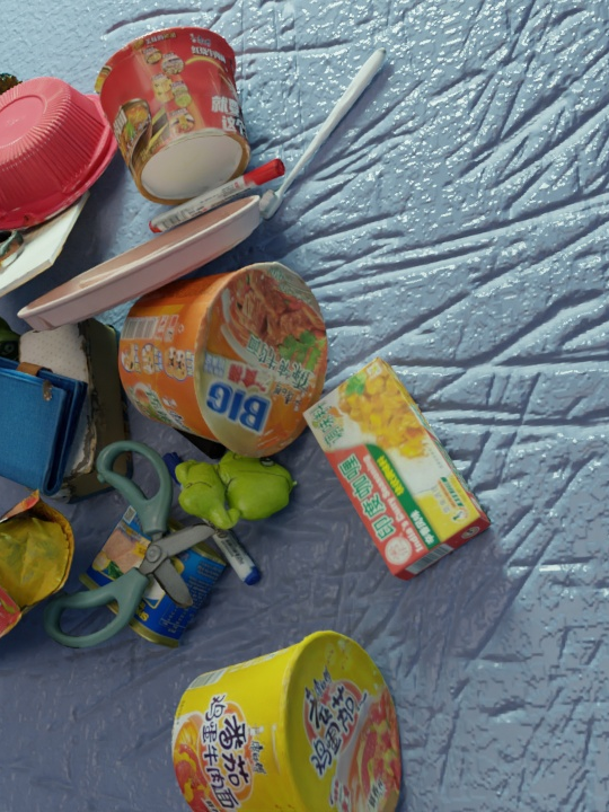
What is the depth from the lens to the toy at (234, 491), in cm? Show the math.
Edge pixels: (179, 505), (294, 481)
Real size across the view ≈ 9.3 cm
Size in pixels = sqrt((294 - 179)^2 + (505 - 481)^2) = 117 px
Focal length ≈ 1030 px
Distance = focal length * real size / size in pixels = 1030 * 9.3 / 117 = 81.9 cm
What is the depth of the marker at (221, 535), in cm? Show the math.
Edge pixels: (174, 452), (254, 584)
Real size across the view ≈ 12.9 cm
Size in pixels = sqrt((254 - 174)^2 + (584 - 452)^2) = 154 px
Distance = focal length * real size / size in pixels = 1030 * 12.9 / 154 = 86.3 cm
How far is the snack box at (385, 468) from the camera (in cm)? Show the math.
Edge pixels: (338, 386), (446, 555)
Real size across the view ≈ 15.0 cm
Size in pixels = sqrt((446 - 338)^2 + (555 - 386)^2) = 201 px
Distance = focal length * real size / size in pixels = 1030 * 15.0 / 201 = 76.9 cm
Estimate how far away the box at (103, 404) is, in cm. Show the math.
Edge pixels: (62, 326), (95, 495)
Real size across the view ≈ 16.2 cm
Size in pixels = sqrt((95 - 62)^2 + (495 - 326)^2) = 172 px
Distance = focal length * real size / size in pixels = 1030 * 16.2 / 172 = 97.0 cm
